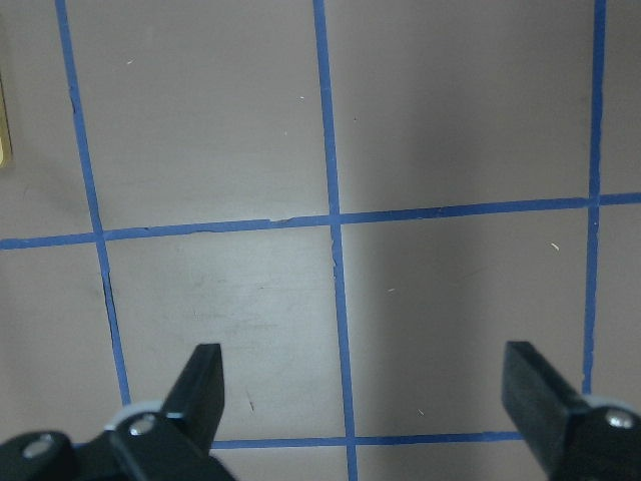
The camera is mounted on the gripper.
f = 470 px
- Give me the range from the camera to the surface at column 247, row 134.
a) 44.1 centimeters
b) 73.4 centimeters
- a
- Checking: how far is the surface at column 298, row 264 from my camera right now?
a) 46.2 centimeters
b) 80.9 centimeters
- a
- how about the surface at column 442, row 95, is it farther than 20 centimeters from the camera
a) No
b) Yes
- b
- How long would a straight line from the surface at column 189, row 192 to the surface at column 298, row 264 be?
a) 20.9 centimeters
b) 12.7 centimeters
c) 7.7 centimeters
d) 4.7 centimeters
- b
- I'm wondering how far the surface at column 247, row 134 is from the surface at column 370, row 180.
a) 7.1 centimeters
b) 12.3 centimeters
c) 4.1 centimeters
- b
- what is distance of the surface at column 430, row 228 to the camera
a) 67.2 centimeters
b) 44.6 centimeters
- b
